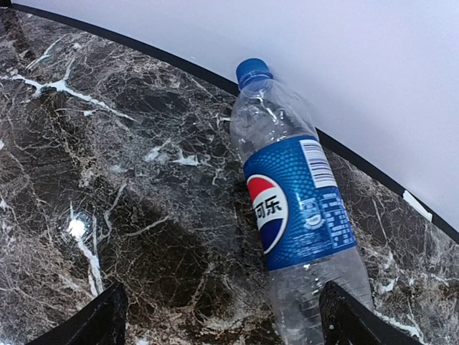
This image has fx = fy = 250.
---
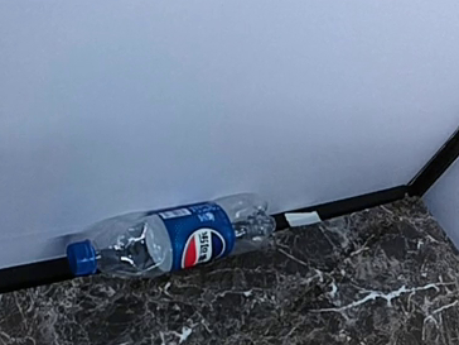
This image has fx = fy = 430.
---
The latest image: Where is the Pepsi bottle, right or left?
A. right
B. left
B. left
